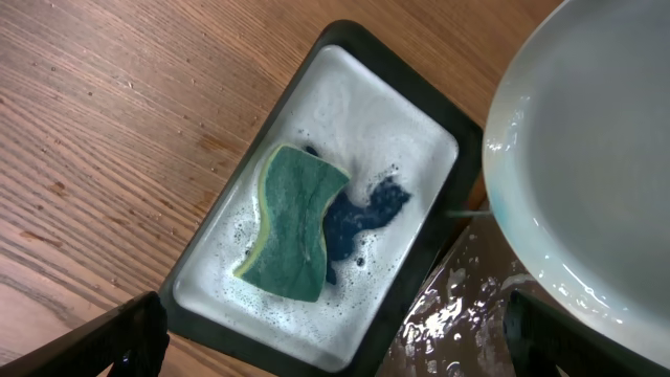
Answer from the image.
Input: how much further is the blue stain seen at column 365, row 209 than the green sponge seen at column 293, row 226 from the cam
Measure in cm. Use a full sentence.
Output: Depth-wise, the blue stain seen at column 365, row 209 exceeds the green sponge seen at column 293, row 226 by 5.1 centimeters.
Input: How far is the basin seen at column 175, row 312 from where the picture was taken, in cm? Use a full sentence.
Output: The basin seen at column 175, row 312 has a depth from the camera of 26.7 centimeters.
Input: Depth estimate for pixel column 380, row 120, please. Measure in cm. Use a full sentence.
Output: Pixel column 380, row 120 sits 32.1 centimeters from the camera.
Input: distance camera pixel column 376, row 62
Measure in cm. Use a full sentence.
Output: Seen from the camera, pixel column 376, row 62 lies at a depth of 32.1 centimeters.
